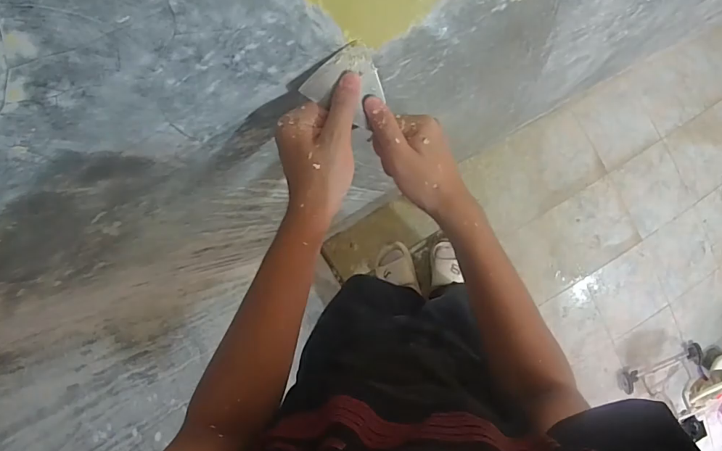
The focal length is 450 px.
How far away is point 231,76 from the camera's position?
323mm

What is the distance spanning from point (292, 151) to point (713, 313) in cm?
256.5

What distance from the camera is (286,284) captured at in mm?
390

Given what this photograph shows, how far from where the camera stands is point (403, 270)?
1.369 m

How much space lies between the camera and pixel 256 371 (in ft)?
1.255

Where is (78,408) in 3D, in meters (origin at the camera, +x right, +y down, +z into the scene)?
(-0.487, 0.299, 0.605)

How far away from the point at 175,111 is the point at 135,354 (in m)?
0.688

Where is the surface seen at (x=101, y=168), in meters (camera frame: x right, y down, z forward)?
(-0.215, -0.052, 0.325)

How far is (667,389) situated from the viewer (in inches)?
74.51

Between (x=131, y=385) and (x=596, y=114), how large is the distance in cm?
222.5

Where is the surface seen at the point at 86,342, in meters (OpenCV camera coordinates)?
(-0.521, 0.208, 0.708)

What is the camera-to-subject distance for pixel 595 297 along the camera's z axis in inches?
79.53

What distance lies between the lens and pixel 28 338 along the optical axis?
0.590 metres

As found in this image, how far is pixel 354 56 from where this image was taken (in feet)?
1.249

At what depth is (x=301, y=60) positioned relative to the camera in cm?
36.2
